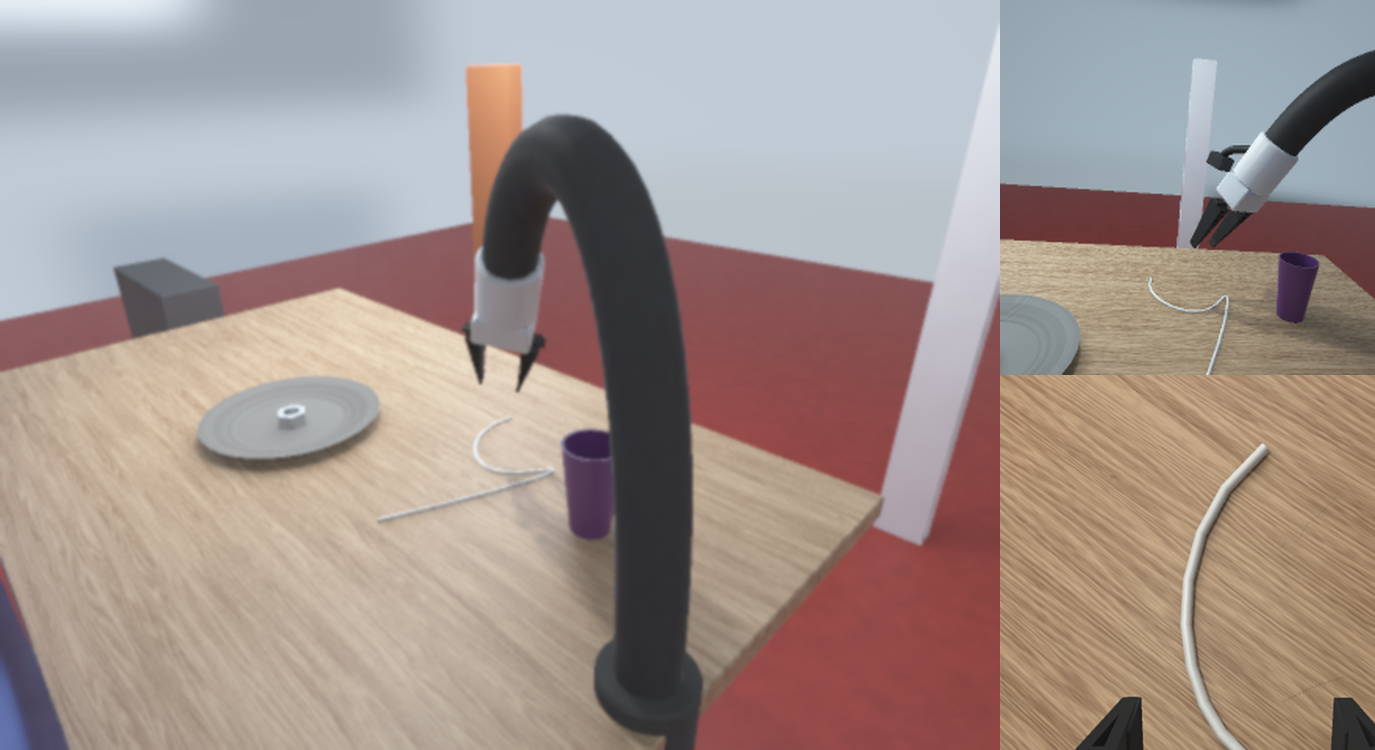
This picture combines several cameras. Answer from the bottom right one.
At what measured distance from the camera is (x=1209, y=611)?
0.263 m

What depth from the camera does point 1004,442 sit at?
315 millimetres

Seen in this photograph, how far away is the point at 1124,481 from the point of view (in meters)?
0.291

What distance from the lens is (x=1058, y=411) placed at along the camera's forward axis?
1.022ft

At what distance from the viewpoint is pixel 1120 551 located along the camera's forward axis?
0.282 meters

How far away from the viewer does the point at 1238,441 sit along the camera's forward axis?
28.0 cm

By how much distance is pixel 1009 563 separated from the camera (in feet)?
0.973

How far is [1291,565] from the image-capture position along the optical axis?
0.848 ft

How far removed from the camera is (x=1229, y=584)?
26.4 centimetres
